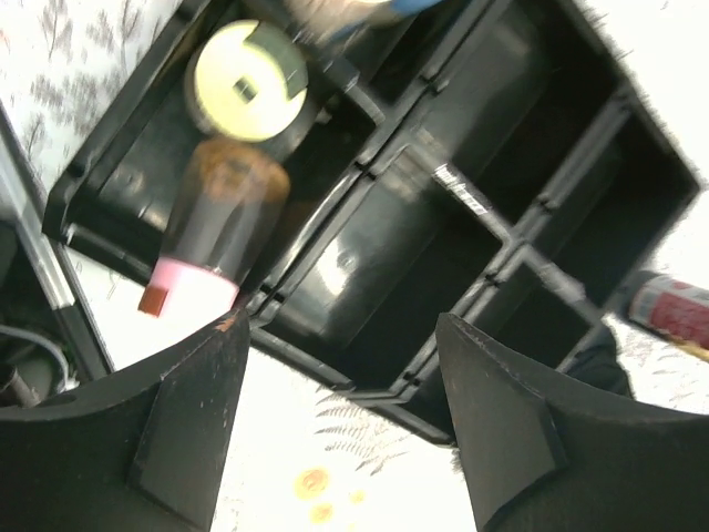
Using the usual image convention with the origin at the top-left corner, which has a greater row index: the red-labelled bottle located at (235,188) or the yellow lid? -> The red-labelled bottle.
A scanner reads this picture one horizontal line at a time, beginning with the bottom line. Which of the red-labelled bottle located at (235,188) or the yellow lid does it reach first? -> The red-labelled bottle.
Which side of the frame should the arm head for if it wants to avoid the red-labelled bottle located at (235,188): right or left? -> Right.
